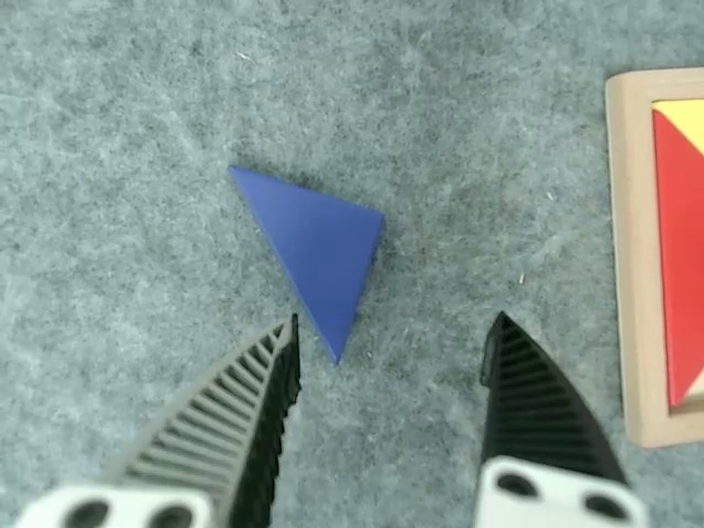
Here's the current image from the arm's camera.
the surface at 582,455 vs the blue triangle at pixel 314,245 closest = the surface at 582,455
the surface at 285,233 camera distance = 0.145 meters
the surface at 299,506 observed depth = 0.158 meters
